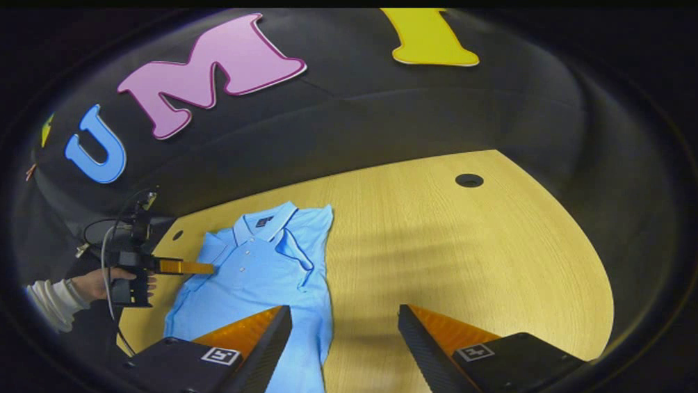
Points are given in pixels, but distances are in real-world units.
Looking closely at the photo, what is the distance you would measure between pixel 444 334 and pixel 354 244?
300mm

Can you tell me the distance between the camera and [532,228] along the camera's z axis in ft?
0.961

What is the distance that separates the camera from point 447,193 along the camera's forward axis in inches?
16.84

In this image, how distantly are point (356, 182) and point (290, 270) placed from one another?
0.288 m

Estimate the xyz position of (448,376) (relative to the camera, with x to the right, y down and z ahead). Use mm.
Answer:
(42, 79, 54)

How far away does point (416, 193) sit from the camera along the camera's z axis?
452mm

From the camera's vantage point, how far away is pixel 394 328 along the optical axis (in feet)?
0.782

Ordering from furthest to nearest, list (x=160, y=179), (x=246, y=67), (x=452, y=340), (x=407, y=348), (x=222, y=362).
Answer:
(x=160, y=179)
(x=246, y=67)
(x=407, y=348)
(x=452, y=340)
(x=222, y=362)

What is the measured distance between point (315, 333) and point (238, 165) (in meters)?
0.491

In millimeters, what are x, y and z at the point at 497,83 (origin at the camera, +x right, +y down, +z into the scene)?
(328, -299, 355)

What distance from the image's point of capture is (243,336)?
85mm

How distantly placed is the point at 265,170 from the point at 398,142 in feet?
1.151

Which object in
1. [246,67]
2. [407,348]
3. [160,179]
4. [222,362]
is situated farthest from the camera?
[160,179]

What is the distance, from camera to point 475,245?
308 mm

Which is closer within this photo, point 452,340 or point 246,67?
point 452,340

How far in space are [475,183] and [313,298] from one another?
1.339ft

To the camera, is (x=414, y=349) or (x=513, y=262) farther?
(x=513, y=262)

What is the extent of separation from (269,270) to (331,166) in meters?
0.334

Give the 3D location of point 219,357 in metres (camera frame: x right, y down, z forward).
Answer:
(-0.053, 0.072, 0.055)

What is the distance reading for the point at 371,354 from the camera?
0.702 feet

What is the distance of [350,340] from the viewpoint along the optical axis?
238 mm

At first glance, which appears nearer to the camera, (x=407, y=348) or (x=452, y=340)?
(x=452, y=340)

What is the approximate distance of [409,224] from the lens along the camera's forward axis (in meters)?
0.387
